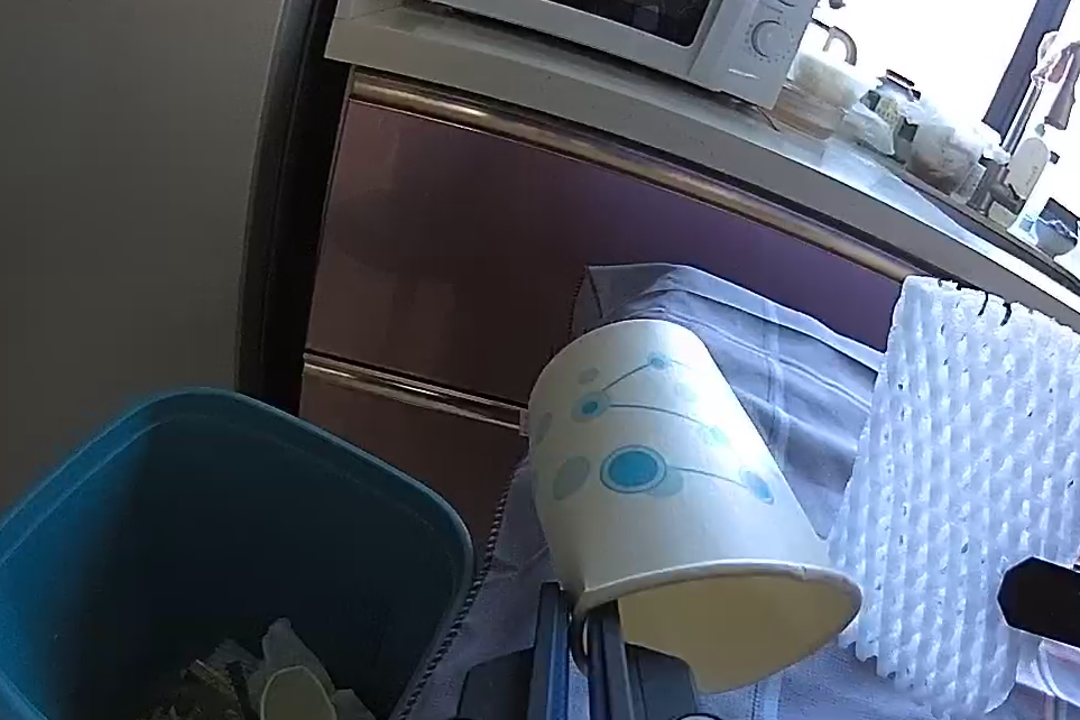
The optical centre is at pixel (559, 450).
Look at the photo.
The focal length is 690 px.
Give three numbers, x, y, z, in centimeters: the position of the paper cup relative to the camera, with axes x right, y up, z backward. 1.8, -1.5, -12.6
